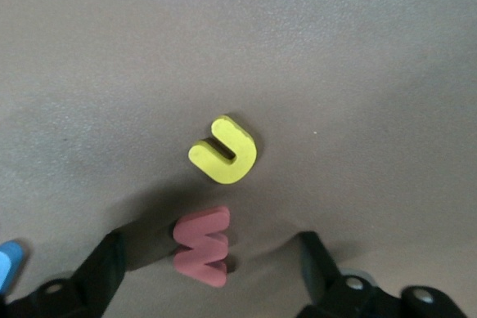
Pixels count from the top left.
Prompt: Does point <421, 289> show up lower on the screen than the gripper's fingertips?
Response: yes

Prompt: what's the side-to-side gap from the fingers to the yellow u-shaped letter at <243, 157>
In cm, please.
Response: 1.5 cm right

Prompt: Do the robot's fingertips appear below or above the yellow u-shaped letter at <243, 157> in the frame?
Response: below

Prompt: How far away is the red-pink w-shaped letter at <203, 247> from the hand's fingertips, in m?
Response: ~0.025 m

